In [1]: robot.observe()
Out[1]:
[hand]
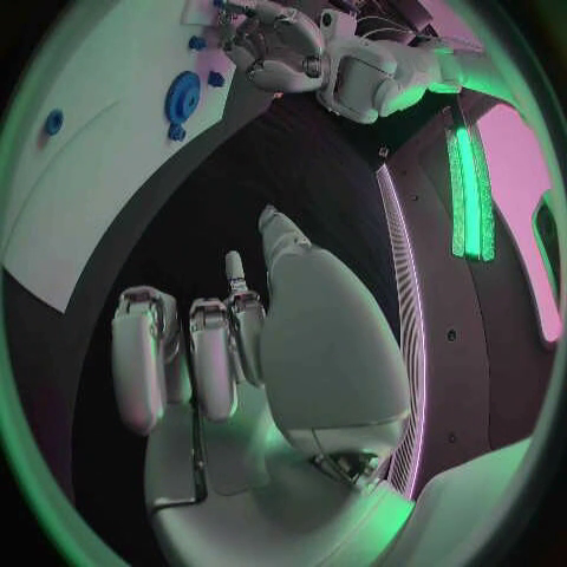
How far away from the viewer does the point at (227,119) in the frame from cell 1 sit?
307 millimetres
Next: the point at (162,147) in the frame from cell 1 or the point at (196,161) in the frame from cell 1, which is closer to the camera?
The point at (162,147) in the frame from cell 1
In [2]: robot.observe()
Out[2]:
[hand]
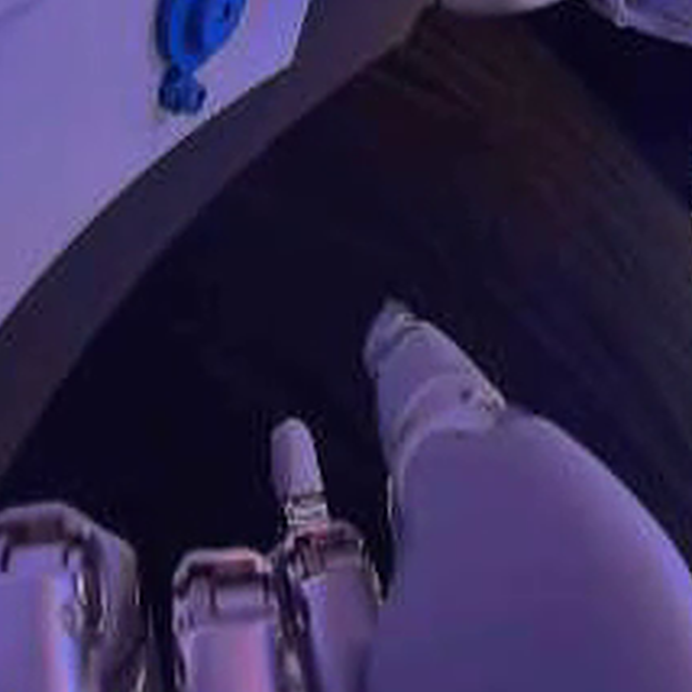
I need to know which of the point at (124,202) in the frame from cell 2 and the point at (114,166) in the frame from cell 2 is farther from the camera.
The point at (124,202) in the frame from cell 2
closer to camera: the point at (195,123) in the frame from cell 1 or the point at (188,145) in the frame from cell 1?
The point at (195,123) in the frame from cell 1
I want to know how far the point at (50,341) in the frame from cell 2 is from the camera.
241 millimetres
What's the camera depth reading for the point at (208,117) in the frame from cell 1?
222 millimetres
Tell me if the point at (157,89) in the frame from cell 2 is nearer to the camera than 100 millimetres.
No
